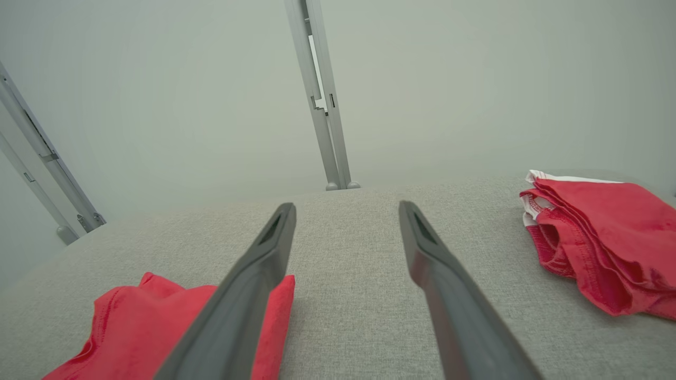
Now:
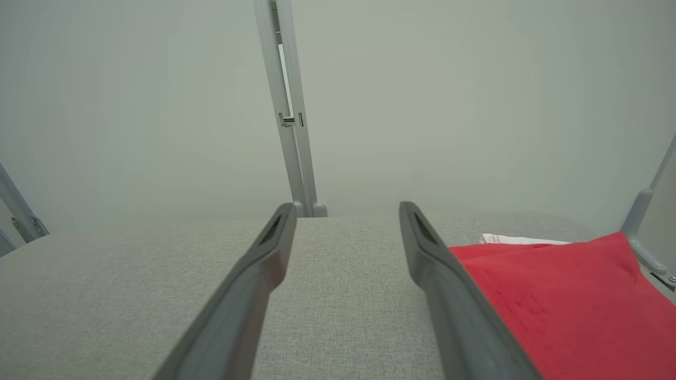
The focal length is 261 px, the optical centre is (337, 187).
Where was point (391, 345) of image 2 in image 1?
hidden
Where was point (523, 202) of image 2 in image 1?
[566, 170]
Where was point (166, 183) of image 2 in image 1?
[211, 175]
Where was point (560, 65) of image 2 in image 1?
[595, 22]
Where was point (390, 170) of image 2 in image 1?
[423, 146]
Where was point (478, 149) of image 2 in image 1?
[513, 117]
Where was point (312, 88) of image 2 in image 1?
[341, 71]
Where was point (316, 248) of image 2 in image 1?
[359, 209]
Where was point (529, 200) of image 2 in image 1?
[572, 167]
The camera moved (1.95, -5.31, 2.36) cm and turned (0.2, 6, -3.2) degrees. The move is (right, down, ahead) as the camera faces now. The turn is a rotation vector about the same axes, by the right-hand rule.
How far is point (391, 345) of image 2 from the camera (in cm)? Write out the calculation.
Same point in image 1: hidden, so can't triangulate
Depth by eye ≈ 24.3 cm
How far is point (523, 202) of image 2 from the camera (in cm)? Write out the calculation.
Same point in image 1: (566, 170)
Lens distortion: small
With the camera's turn undone = (566, 170) rotated by (-0.2, -6, 3.2) degrees = (522, 183)
Shift in y = 183 - 202 = -19 px
Pixels from centre = 183 - 187 = -4 px
Depth = (focal length × move down - pixels from centre × move ahead) / shift = (261 × (-5.31) - (-4) × 2.36) / (-19) = (-1385.91 - (-9.44)) / (-19) = -1376.47 / (-19) = 72.4 cm
